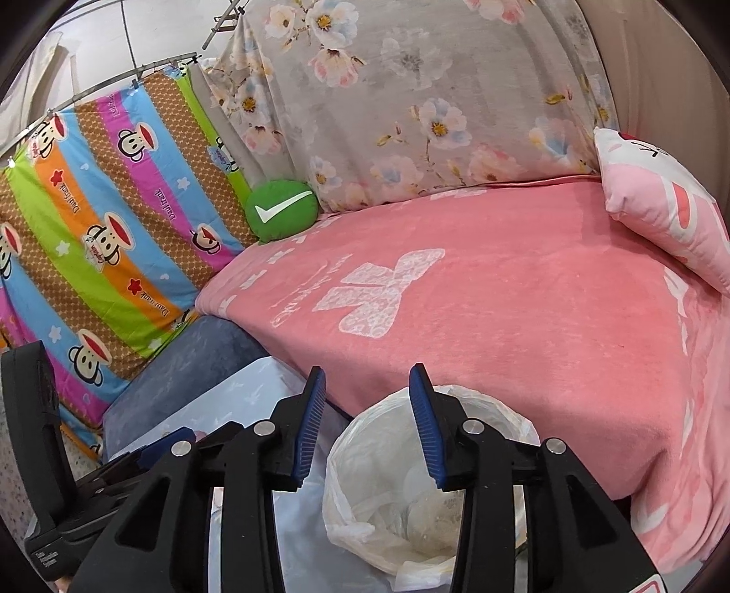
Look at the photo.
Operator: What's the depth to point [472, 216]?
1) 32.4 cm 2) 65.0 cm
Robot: 2)
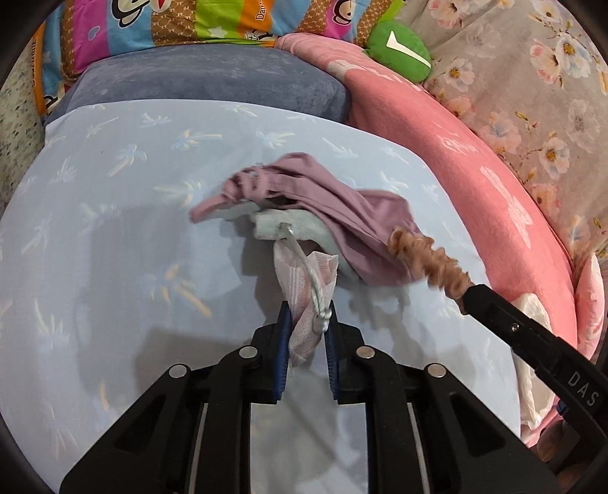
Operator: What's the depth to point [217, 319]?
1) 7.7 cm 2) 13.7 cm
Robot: 2)
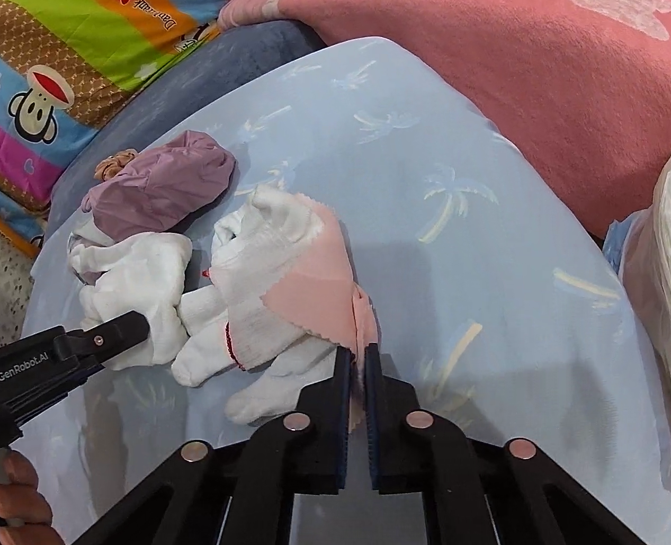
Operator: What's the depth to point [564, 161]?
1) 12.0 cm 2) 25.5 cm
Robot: 2)
